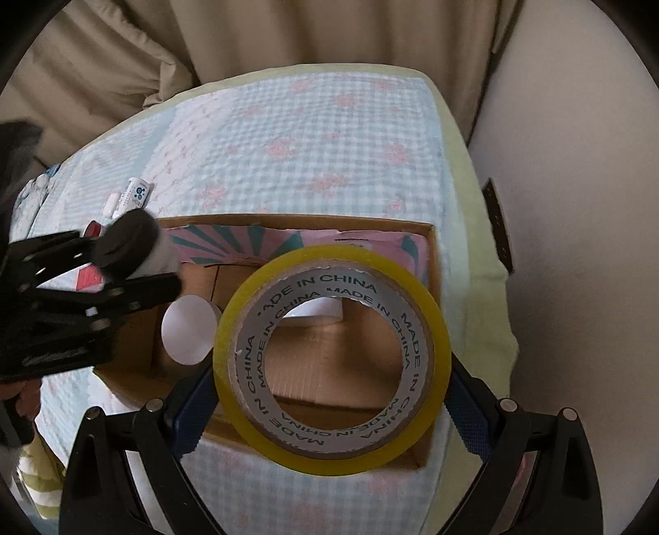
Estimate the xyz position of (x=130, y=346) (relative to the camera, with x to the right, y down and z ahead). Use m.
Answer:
(-0.231, 0.076, 0.218)

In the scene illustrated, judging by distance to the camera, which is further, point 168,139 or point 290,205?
point 168,139

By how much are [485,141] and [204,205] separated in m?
0.649

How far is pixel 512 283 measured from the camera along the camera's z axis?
41.4 cm

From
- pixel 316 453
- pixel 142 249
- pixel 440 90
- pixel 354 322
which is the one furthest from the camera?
pixel 440 90

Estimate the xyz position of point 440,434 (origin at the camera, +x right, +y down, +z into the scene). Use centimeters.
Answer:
(10.7, 14.9, 19.5)

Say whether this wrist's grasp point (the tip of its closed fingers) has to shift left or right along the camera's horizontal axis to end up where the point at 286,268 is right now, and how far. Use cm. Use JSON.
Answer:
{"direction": "left", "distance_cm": 1.9}

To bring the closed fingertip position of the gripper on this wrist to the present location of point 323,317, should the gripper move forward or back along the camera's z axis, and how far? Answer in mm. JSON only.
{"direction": "forward", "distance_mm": 75}

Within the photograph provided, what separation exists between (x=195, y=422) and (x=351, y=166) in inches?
12.52

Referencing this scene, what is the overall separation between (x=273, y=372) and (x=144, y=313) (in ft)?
0.576

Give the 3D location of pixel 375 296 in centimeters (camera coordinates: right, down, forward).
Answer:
(1.8, 0.6, 10.2)

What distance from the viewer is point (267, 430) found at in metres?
0.081

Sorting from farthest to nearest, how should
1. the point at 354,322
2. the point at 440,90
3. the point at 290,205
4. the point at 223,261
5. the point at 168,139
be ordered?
the point at 440,90 > the point at 168,139 > the point at 290,205 > the point at 223,261 > the point at 354,322

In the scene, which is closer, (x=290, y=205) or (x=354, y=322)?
(x=354, y=322)

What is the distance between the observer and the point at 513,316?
0.404 metres

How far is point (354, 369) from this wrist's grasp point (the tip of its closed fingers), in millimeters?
114

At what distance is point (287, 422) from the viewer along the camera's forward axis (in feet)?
0.292

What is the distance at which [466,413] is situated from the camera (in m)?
0.074

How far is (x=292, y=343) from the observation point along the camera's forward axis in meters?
0.247

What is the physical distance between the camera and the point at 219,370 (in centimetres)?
8.8

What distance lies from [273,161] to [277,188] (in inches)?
2.20

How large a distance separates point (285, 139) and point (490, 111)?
0.511m

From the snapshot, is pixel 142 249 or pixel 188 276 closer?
pixel 142 249

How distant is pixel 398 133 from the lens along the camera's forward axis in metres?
0.320

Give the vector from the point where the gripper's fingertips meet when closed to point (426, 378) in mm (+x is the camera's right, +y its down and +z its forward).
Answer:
(35, 0, -43)

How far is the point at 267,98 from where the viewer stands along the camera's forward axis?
39.1 cm

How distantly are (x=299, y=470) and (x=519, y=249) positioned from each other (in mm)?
516
